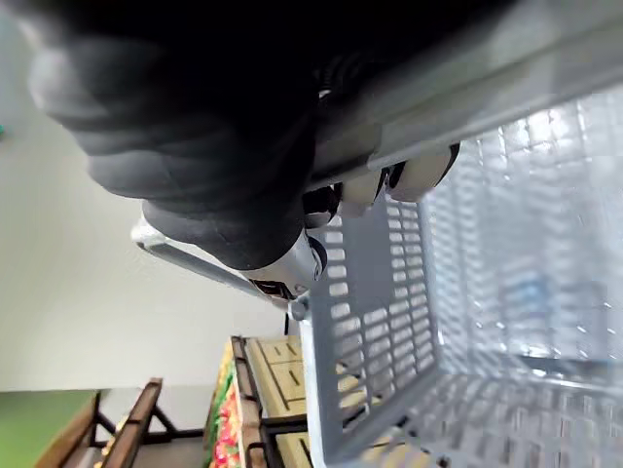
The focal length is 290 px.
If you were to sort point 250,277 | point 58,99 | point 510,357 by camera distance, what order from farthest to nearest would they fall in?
point 510,357 → point 250,277 → point 58,99

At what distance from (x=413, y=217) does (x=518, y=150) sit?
101 millimetres

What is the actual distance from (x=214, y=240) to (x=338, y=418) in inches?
7.36

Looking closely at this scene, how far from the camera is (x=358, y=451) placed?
8.12 inches

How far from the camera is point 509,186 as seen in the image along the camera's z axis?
0.824 feet

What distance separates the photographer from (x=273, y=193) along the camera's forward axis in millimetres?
63

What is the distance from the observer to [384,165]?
0.070 meters

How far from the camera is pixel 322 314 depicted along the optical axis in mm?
200

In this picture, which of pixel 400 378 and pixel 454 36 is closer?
pixel 454 36

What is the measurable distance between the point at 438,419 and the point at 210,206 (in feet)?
0.857

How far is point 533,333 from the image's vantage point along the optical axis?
248 mm

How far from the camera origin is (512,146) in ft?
0.807

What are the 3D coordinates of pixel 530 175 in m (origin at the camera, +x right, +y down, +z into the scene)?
(0.185, -0.056, 0.240)

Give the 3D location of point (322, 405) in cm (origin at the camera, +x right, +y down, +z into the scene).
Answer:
(1.2, 10.7, 19.6)

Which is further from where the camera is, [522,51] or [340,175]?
[340,175]

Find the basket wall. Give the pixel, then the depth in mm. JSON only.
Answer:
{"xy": [389, 323], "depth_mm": 259}

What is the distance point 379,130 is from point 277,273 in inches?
1.98

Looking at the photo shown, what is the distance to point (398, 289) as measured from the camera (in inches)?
10.69
